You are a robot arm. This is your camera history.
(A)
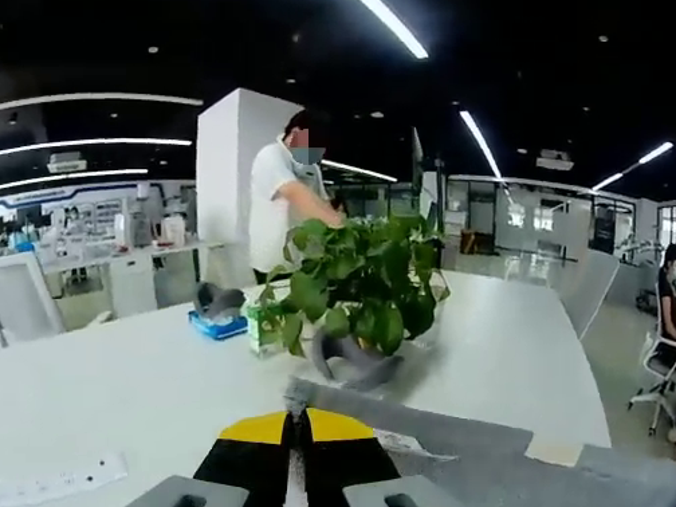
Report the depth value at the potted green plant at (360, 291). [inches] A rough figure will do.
~19 inches

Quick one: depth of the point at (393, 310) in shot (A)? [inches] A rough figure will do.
~18 inches

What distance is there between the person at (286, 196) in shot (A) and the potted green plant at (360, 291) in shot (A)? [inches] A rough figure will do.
~32 inches

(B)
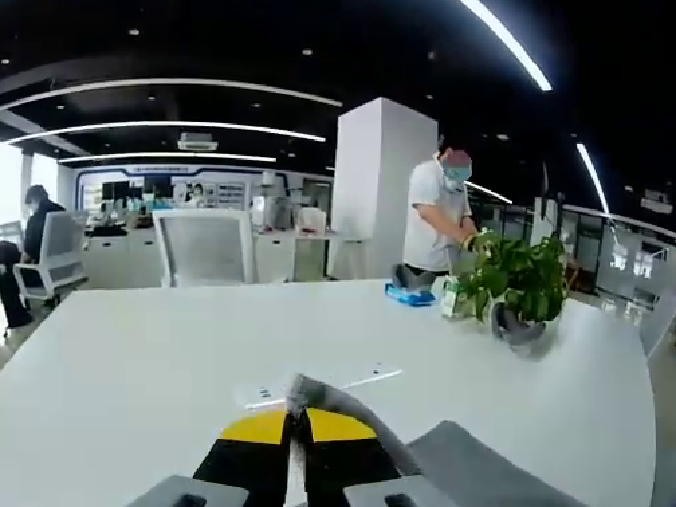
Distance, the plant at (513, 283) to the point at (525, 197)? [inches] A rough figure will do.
~248 inches

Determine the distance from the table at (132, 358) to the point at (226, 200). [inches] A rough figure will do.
~233 inches

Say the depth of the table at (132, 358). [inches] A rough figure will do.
~15 inches

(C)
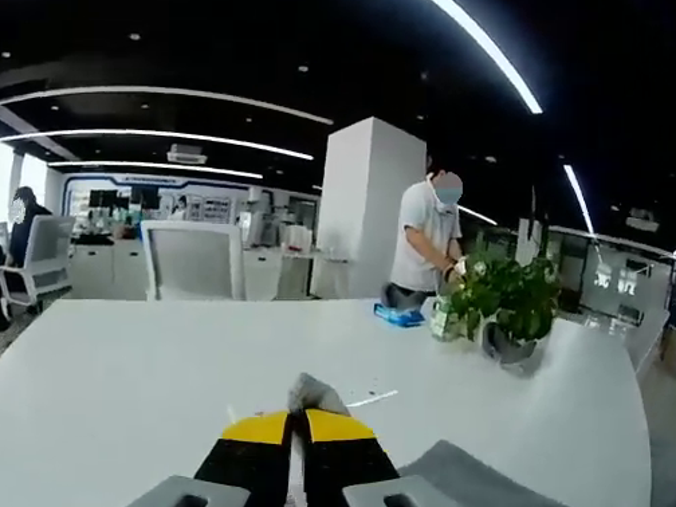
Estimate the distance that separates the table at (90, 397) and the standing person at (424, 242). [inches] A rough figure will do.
~64 inches

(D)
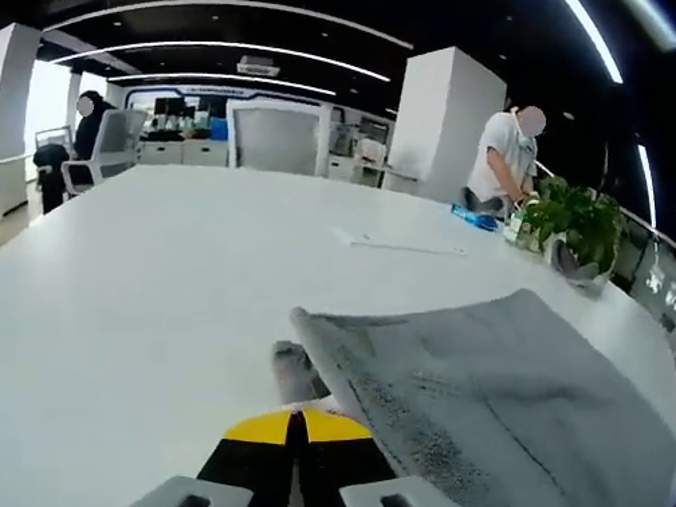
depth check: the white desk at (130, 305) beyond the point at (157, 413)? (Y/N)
Y

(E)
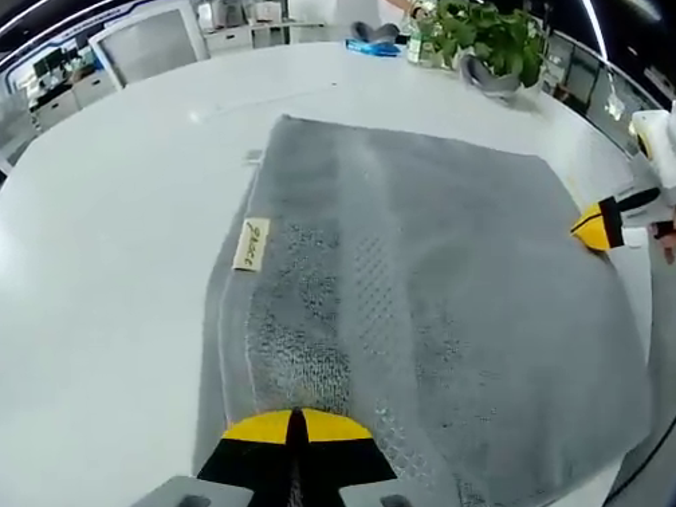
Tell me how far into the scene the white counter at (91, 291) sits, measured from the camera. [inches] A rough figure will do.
~6 inches

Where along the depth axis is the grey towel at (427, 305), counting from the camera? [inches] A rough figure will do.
~6 inches

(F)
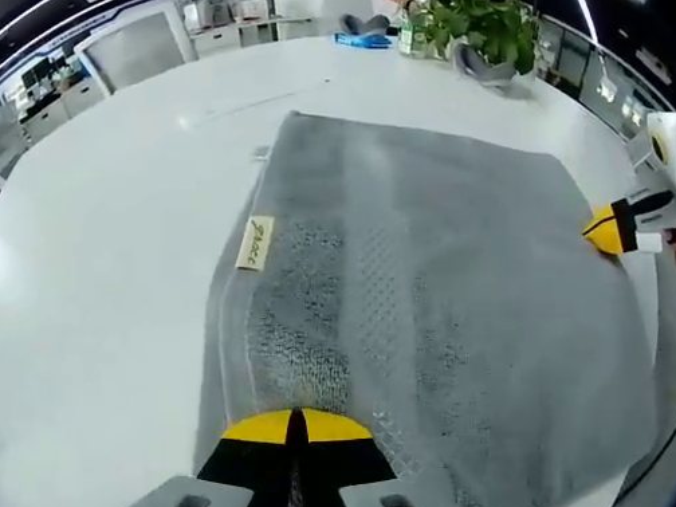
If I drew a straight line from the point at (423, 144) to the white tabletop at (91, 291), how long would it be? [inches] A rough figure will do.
~12 inches

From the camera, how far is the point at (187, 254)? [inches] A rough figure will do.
~7 inches

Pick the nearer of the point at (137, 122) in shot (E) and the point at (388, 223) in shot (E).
the point at (388, 223) in shot (E)

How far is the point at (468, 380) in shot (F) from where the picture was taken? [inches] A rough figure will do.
~5 inches

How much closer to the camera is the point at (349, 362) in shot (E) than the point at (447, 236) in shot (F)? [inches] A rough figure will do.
2 inches

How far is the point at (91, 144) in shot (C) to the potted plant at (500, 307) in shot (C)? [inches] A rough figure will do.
~283 inches

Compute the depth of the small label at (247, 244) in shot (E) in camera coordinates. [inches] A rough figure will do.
~7 inches

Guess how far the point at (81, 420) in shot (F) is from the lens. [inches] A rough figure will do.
~4 inches

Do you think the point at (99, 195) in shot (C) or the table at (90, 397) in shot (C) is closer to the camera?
the table at (90, 397) in shot (C)

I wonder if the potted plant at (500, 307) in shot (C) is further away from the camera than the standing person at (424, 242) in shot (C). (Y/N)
N

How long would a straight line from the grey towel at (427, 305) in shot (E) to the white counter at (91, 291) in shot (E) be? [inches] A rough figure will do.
~9 inches

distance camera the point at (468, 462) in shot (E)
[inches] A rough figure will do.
~4 inches

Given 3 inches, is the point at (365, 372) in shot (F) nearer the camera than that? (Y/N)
N

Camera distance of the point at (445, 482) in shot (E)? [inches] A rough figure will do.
~4 inches

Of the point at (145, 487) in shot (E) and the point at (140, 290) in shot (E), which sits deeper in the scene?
the point at (140, 290) in shot (E)

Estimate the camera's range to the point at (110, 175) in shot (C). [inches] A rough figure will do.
~190 inches

